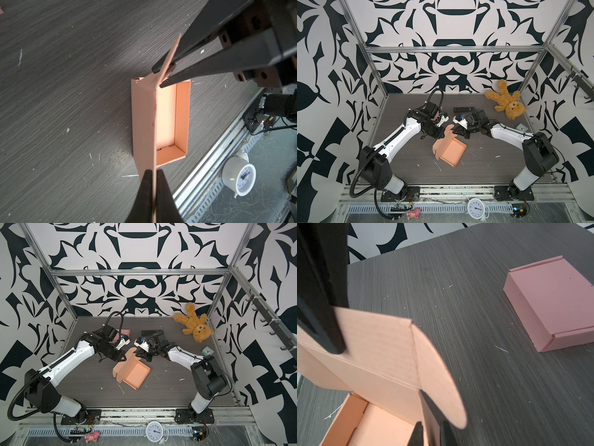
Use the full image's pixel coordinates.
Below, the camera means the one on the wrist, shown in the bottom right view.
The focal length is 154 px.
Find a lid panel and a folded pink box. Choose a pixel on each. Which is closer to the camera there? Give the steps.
Lid panel: at (377, 349), depth ≈ 8.2 cm
Folded pink box: at (565, 304), depth ≈ 23.6 cm
Compare the depths: 8.2 < 23.6
Closer to the camera: lid panel
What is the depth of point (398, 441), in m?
0.21
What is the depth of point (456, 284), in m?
0.37
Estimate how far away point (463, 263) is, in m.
0.41
